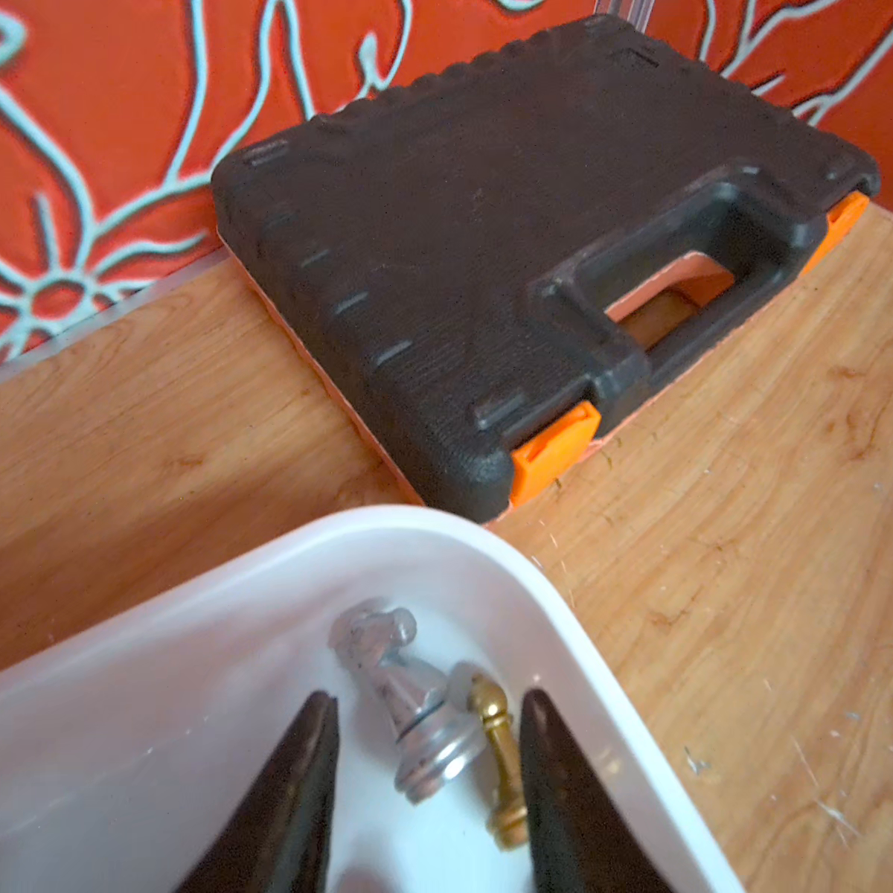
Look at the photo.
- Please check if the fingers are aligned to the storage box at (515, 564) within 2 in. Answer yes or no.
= Yes.
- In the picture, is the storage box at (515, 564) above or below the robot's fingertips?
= Above.
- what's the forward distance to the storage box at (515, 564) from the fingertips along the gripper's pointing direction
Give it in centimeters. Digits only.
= 3.5
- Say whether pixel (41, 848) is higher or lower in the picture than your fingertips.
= Lower.
